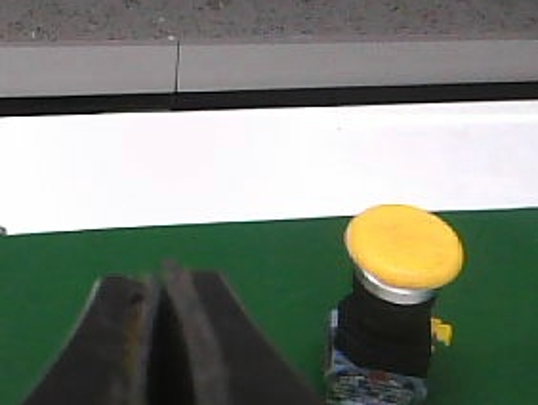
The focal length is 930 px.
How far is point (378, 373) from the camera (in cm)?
34.2
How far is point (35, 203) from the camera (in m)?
0.53
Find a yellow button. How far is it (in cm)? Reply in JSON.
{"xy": [405, 247], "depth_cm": 32.8}
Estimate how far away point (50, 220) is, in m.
0.52
